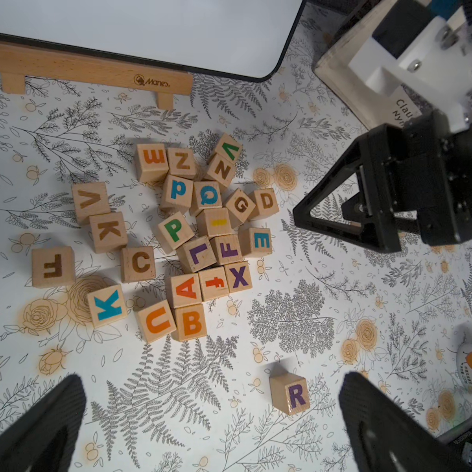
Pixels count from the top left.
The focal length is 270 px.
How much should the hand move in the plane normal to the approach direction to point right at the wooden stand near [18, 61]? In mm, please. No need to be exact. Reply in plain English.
In the end effector's frame, pointing the fingers straight at the wooden stand near [18, 61] calls for a shift of 166 mm left and 110 mm up.
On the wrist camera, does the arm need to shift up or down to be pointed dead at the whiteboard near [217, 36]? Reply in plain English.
To be aimed dead at the whiteboard, I should move in my camera view up.
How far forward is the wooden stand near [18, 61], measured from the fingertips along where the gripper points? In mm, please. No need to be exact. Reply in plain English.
The forward distance from the fingertips along the gripper's axis to the wooden stand near [18, 61] is 206 mm.
